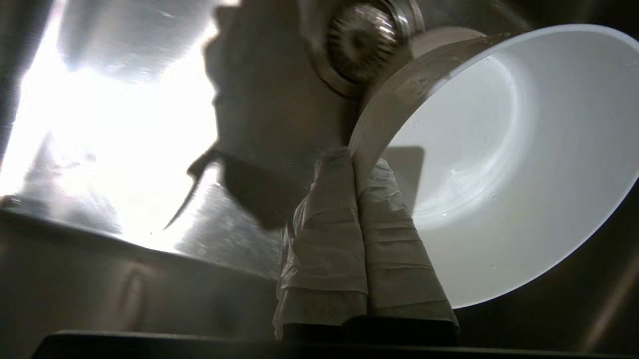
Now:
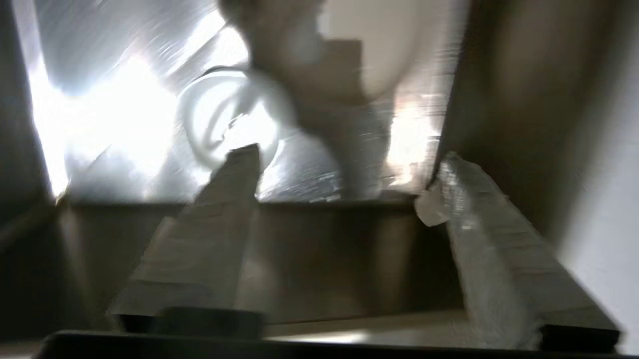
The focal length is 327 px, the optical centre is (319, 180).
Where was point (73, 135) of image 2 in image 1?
[49, 128]
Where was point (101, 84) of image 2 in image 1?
[120, 80]
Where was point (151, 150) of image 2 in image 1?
[149, 179]
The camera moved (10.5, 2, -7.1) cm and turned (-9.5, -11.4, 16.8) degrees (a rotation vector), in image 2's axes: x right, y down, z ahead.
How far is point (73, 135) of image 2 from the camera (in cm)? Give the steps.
In image 1: (49, 128)
Lens distortion: small
Corrected for the turn = (49, 128) rotated by (9.5, 11.4, -16.8) degrees = (129, 146)
Parallax in x = 129 − 73 = 56 px
Pixels from centre = 129 − 319 = -190 px
Depth = (focal length × move right − pixels from centre × move ahead) ÷ parallax = (327 × 10.5 − (-190) × (-7.1)) ÷ 56 = (3433.5 − 1349) ÷ 56 = 2084.5 ÷ 56 = 37.2 cm
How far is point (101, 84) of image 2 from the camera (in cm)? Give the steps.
In image 1: (120, 80)
Lens distortion: small
Corrected for the turn = (120, 80) rotated by (9.5, 11.4, -16.8) degrees = (167, 83)
Parallax in x = 167 − 101 = 66 px
Pixels from centre = 167 − 319 = -152 px
Depth = (focal length × move right − pixels from centre × move ahead) ÷ parallax = (327 × 10.5 − (-152) × (-7.1)) ÷ 66 = (3433.5 − 1079.2) ÷ 66 = 2354.3 ÷ 66 = 35.7 cm
